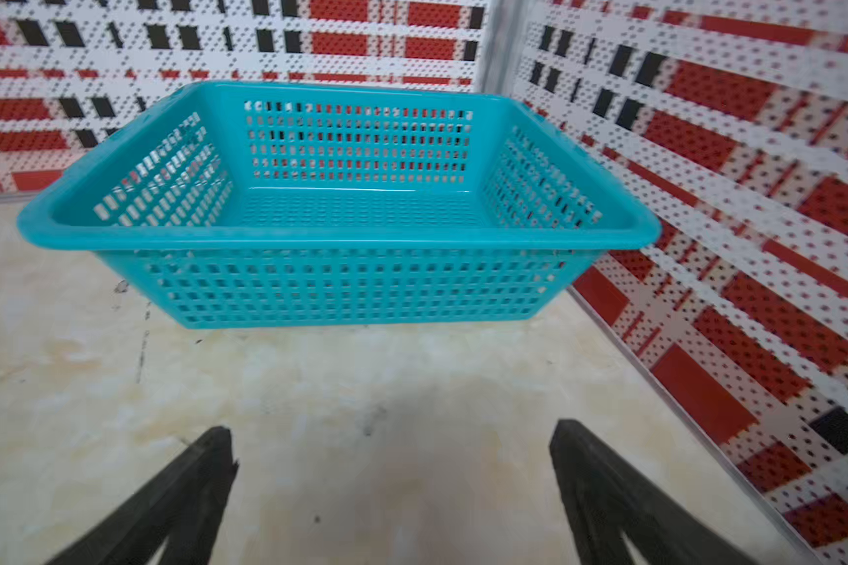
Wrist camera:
### What is the length of the teal basket near (323, 239) at its widest or tallest, whichever is longer?
A. 44.4 inches
B. 20.5 inches
C. 30.1 inches
D. 13.9 inches
D. 13.9 inches

### How far from the camera would you say the teal basket near (323, 239) is?
A. 6.9 inches
B. 15.2 inches
A. 6.9 inches

